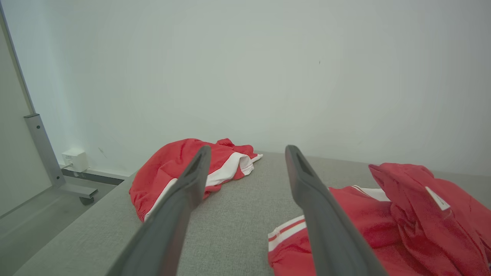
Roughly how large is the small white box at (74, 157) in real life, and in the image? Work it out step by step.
Physical size ≈ 11.3 cm
Opposite edges: (71, 148), (80, 172)
Size in pixels = √((80 − 71)² + (172 − 148)²) = 26 px
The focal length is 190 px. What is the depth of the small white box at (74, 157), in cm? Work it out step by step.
Distance = focal length × physical size / size in pixels = 190 × 11.3 / 26 = 82.6 cm
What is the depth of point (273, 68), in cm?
59.0
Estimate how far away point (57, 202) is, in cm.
73.7
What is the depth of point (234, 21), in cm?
56.3
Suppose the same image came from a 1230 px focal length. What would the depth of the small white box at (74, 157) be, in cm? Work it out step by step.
Distance = focal length × physical size / size in pixels = 1230 × 11.3 / 26 = 534.6 cm
